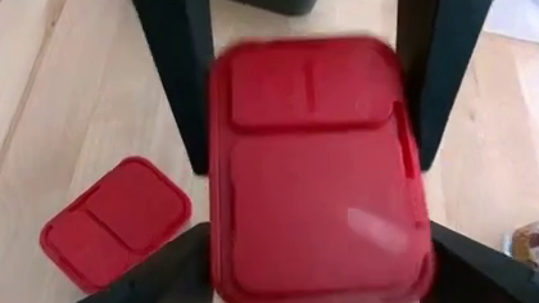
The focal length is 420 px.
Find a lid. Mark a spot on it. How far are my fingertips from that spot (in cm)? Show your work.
Where the fingertips would meet: pixel (307, 237), depth ≈ 10.9 cm
Lid: pixel (130, 213), depth ≈ 20.2 cm
Forward = object depth - fingertip depth = 20.2 - 10.9 = 9.3 cm
Right of the fingertips ≈ -7.7 cm
Down from the fingertips ≈ 0.5 cm
Straight-line distance = √(forward² + right² + down²) = √(9.3² + (-7.7)² + 0.5²) = 12.1 cm
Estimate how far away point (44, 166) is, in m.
0.28
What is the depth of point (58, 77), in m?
0.31
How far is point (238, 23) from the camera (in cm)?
36.6
